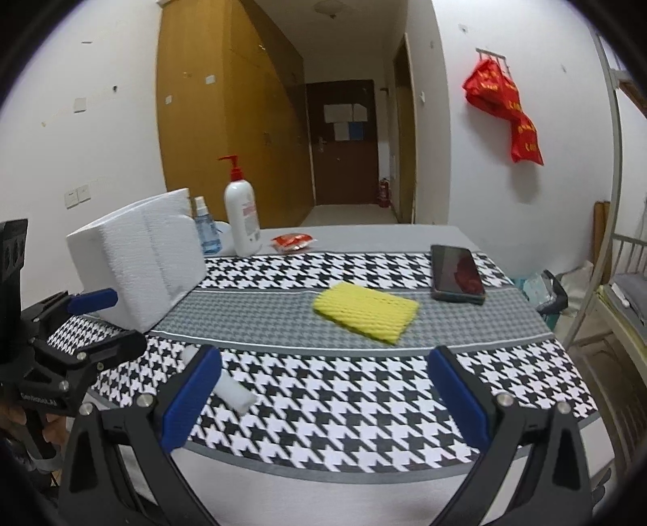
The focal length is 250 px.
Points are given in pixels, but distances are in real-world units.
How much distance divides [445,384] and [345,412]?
0.386 feet

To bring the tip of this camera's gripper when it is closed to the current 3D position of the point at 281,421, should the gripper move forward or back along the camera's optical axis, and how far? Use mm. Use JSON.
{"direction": "forward", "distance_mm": 45}

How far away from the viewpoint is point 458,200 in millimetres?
1177

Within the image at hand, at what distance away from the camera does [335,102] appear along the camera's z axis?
10.238 ft

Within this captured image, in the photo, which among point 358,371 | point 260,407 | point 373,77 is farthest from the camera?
point 373,77

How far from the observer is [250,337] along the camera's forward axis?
27.0 centimetres

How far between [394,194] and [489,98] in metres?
2.365

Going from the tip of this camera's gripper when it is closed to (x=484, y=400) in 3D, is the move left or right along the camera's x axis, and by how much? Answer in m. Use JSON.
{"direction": "right", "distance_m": 0.054}

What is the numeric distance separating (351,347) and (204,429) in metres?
0.164

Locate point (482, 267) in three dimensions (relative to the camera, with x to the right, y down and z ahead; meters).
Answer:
(0.272, -0.014, 0.363)

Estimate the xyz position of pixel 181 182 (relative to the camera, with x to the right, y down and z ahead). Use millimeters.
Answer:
(-1000, -655, 1448)

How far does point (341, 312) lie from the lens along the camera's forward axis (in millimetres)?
279

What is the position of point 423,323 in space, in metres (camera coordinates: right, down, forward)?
(0.114, 0.055, 0.265)

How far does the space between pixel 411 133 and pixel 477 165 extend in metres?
1.566

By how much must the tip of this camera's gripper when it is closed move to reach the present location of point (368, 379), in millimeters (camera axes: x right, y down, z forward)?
(39, 57, 79)

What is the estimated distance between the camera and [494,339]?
223mm

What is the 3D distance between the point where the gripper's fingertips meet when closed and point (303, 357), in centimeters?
12.1

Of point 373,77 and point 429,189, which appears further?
point 373,77

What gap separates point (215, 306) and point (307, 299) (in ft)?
0.437

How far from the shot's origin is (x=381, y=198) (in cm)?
362.0

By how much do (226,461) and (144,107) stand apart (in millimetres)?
1952

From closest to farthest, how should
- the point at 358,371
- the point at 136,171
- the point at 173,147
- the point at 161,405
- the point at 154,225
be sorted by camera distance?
the point at 161,405
the point at 358,371
the point at 154,225
the point at 136,171
the point at 173,147

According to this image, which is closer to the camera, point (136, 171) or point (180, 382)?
point (180, 382)

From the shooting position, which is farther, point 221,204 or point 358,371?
point 221,204

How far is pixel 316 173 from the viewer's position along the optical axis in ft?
12.251

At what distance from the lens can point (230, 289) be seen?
36.9cm

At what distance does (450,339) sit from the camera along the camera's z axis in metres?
0.236
